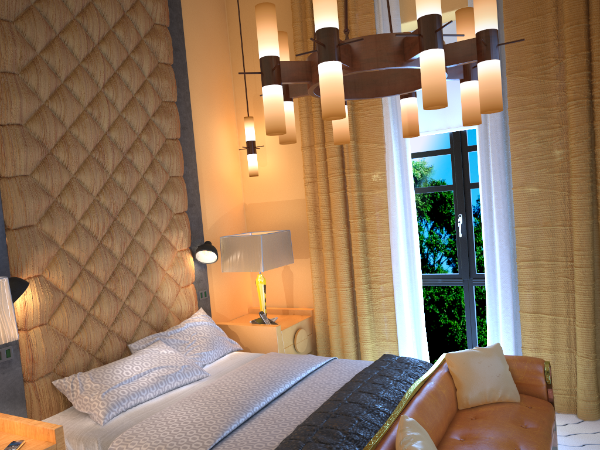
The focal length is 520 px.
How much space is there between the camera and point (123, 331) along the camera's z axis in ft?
11.7

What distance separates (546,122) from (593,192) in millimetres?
564

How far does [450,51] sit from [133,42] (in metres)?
2.52

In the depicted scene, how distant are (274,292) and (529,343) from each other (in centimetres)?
226

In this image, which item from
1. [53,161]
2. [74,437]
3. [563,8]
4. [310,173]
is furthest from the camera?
[310,173]

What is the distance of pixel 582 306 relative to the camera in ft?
11.5

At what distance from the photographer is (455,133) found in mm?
4229

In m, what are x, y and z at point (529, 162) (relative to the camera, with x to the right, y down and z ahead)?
(1.61, -0.52, 3.64)

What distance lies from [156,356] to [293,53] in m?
2.83

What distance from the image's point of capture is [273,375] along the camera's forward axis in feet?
10.5

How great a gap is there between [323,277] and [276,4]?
2.47 metres

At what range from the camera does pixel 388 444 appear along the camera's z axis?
224cm

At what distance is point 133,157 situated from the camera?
3.72 metres

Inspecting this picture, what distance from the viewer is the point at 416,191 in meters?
4.45

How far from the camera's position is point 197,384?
339cm

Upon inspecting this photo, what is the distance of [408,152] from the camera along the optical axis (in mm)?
4114

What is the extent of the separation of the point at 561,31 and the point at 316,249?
2.41 metres

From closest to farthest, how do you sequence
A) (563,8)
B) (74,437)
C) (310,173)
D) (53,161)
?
(74,437) < (53,161) < (563,8) < (310,173)

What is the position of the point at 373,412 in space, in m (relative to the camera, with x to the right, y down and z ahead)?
(0.36, 0.87, 2.57)

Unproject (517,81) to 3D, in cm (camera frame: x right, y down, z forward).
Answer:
(151, -108, 362)

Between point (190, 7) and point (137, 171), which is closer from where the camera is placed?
point (137, 171)

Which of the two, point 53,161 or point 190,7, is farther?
point 190,7

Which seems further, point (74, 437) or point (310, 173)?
point (310, 173)
